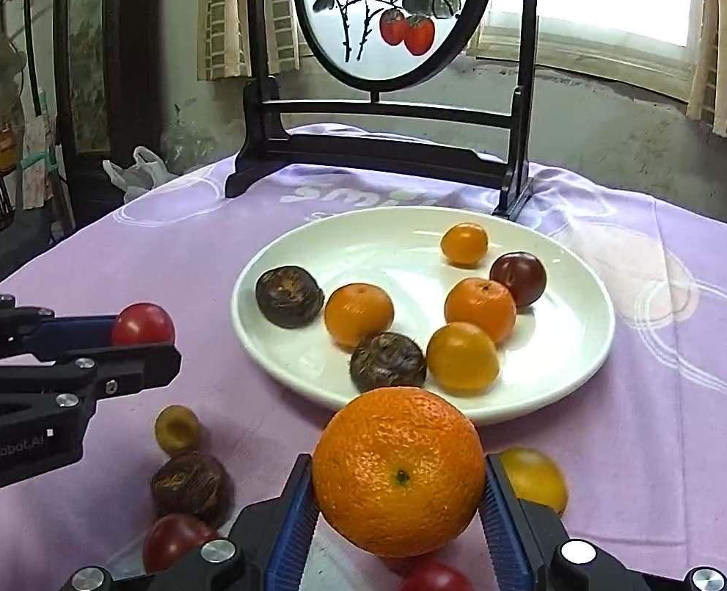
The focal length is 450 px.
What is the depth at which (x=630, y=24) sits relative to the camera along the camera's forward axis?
77.9cm

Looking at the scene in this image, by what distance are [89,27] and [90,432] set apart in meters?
1.666

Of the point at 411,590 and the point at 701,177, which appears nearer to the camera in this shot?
the point at 411,590

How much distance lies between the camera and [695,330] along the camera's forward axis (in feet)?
0.910

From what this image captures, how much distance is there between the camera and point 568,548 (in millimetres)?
68

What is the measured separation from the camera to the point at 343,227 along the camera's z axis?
390 millimetres

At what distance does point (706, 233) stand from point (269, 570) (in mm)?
541

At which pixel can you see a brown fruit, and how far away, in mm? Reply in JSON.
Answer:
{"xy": [193, 487], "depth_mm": 184}

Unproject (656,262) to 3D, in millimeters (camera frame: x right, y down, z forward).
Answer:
(270, -39, 357)

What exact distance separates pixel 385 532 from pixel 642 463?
18.0cm

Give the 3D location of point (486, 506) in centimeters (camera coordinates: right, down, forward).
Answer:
(3.0, 5.1, 9.9)

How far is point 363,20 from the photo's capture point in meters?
0.450

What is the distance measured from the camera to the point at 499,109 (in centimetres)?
100.4

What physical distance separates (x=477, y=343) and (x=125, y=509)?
0.678ft

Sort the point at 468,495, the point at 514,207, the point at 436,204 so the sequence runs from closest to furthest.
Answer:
the point at 468,495 → the point at 514,207 → the point at 436,204

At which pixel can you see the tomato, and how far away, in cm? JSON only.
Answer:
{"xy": [143, 324], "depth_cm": 17.3}

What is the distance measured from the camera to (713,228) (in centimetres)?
41.6

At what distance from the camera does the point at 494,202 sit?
1.578 ft

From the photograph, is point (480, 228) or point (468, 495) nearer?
point (468, 495)
